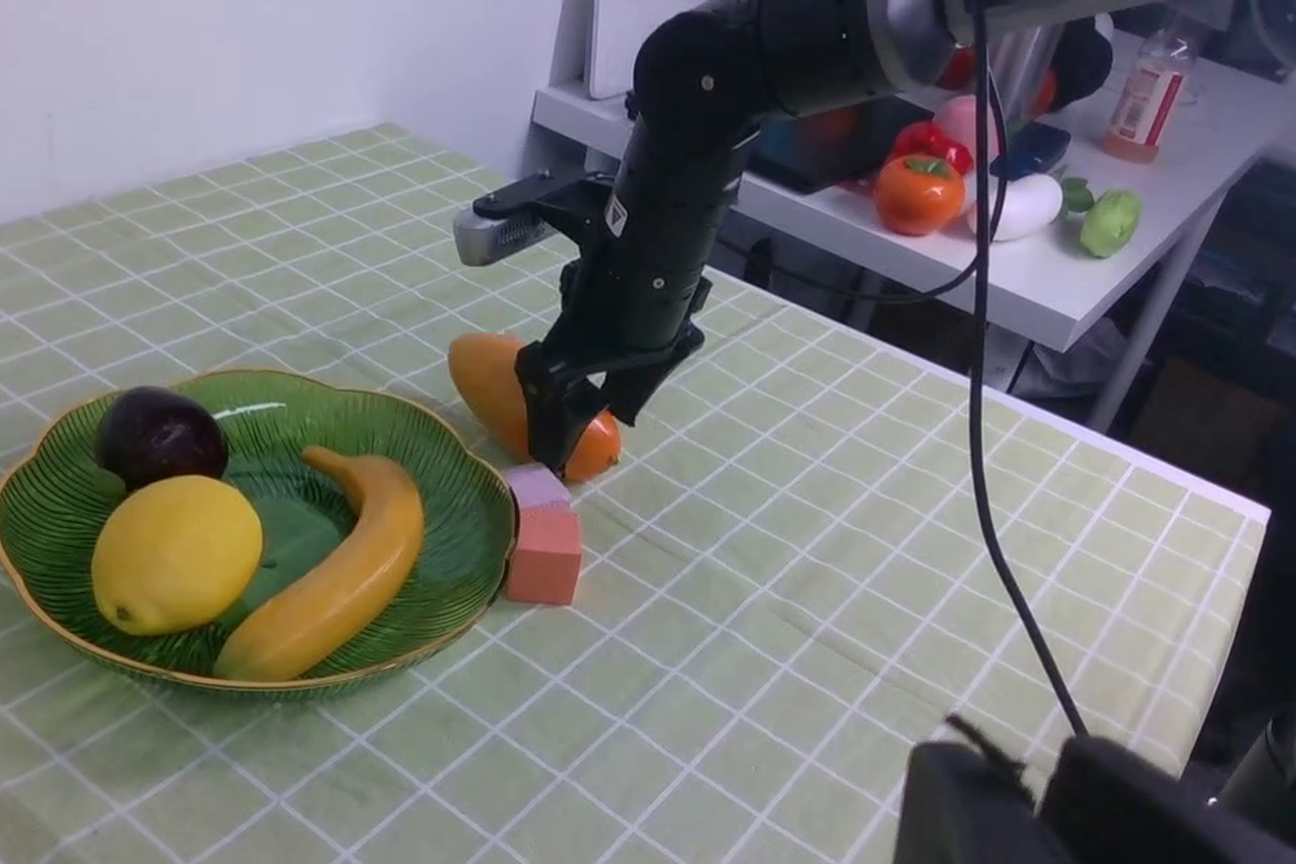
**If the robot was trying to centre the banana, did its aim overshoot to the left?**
No.

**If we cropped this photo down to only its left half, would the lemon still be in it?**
Yes.

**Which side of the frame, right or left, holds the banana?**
Left.

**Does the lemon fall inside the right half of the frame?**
No.

